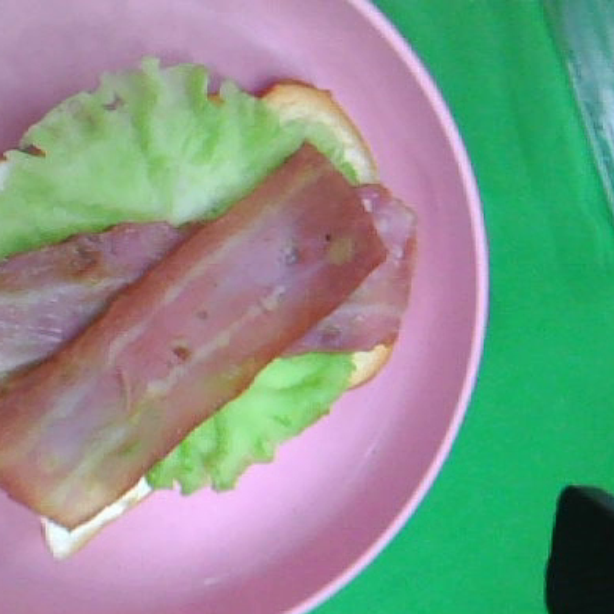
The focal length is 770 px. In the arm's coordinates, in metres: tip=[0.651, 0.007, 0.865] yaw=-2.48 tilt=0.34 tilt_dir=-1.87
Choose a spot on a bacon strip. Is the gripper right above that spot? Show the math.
Bacon strip: pixel (82, 424)
Spot straight below the gripper: (132, 400)
Offset right in the picture ≈ -0.014 m
Offset up in the picture ≈ -0.006 m
Picture right, in the arm's axes = (cos(yaw), sin(yaw)) = (cos(-2.48), sin(-2.48)) = (-0.789, -0.614)
Picture up, in the arm's axes = (-sin(yaw), cos(yaw)) = (0.614, -0.789)
Move = offset right · picture right + offset up · picture up = -0.014 · (-0.789, -0.614) + (-0.006) · (0.614, -0.789) = (0.007, 0.013) m
Target = tip + move = (0.651, 0.007) + (0.007, 0.013) = (0.658, 0.020) m
Length of the move = √(0.007² + 0.013²) = 0.015 m
Lined up (within 0.02 m)? 0.015 < 0.02, so yes
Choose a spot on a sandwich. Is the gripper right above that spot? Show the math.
Sandwich: pixel (170, 278)
Spot straight below the gripper: (132, 400)
Offset right in the picture ≈ 0.010 m
Offset up in the picture ≈ 0.033 m
Picture right, in the arm's axes = (cos(yaw), sin(yaw)) = (cos(-2.48), sin(-2.48)) = (-0.789, -0.614)
Picture up, in the arm's axes = (-sin(yaw), cos(yaw)) = (0.614, -0.789)
Move = offset right · picture right + offset up · picture up = 0.010 · (-0.789, -0.614) + 0.033 · (0.614, -0.789) = (0.012, -0.032) m
Target = tip + move = (0.651, 0.007) + (0.012, -0.032) = (0.663, -0.025) m
Length of the move = √(0.012² + (-0.032)²) = 0.034 m
Lined up (within 0.02 m)? 0.034 ≥ 0.02, so no
